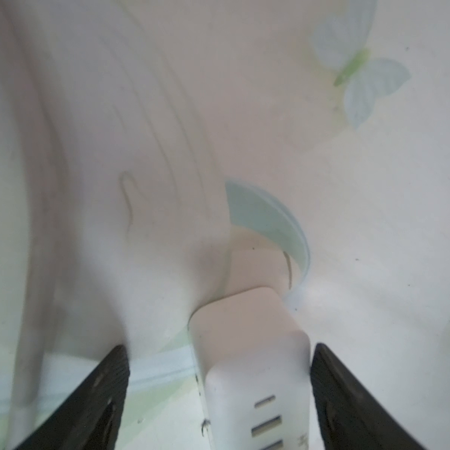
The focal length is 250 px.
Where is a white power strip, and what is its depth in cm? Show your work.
Location: (251, 344)
Edges: (201, 384), (309, 363)
Size in the image = sqrt((309 - 201)^2 + (384 - 363)^2) = 110 px
Physical size: about 3.9 cm
Depth = focal length * physical size / size in the image = 250 * 3.9 / 110 = 8.9 cm
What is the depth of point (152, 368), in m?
0.103
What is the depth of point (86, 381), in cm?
7.5
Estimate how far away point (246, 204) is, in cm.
9.4
